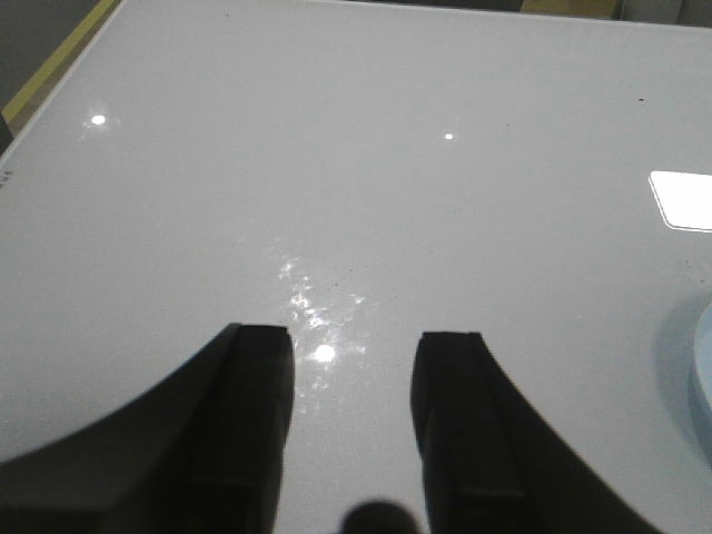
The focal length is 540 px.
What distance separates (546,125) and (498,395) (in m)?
0.526

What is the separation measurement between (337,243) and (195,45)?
1.170ft

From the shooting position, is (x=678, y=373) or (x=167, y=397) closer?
(x=167, y=397)

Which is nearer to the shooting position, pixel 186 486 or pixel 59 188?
pixel 186 486

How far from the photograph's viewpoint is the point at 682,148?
1.805 ft

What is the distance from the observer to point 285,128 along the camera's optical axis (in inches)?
21.65

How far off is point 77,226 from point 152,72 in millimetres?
235

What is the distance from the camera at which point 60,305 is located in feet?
1.308

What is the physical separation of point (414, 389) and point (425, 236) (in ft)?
1.146

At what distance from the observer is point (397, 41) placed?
67.4 centimetres

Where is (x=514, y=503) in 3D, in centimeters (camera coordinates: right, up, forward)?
(2.0, -3.4, 7.1)

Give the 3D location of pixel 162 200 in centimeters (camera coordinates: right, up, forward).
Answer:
(-16.8, 3.6, 47.4)

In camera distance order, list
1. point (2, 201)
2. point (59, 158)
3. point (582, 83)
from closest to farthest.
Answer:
point (2, 201) < point (59, 158) < point (582, 83)

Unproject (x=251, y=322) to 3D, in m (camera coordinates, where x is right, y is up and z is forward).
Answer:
(-0.076, -0.057, 0.393)

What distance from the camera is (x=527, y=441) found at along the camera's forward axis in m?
0.082

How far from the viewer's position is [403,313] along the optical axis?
0.403 meters

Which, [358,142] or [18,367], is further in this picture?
[358,142]

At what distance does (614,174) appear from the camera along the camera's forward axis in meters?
0.520

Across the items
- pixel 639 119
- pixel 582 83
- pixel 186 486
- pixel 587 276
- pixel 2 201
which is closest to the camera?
pixel 186 486

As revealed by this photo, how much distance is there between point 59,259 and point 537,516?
440 mm

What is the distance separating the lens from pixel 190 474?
0.076m

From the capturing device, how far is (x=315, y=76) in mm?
616

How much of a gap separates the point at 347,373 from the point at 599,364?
0.575 feet
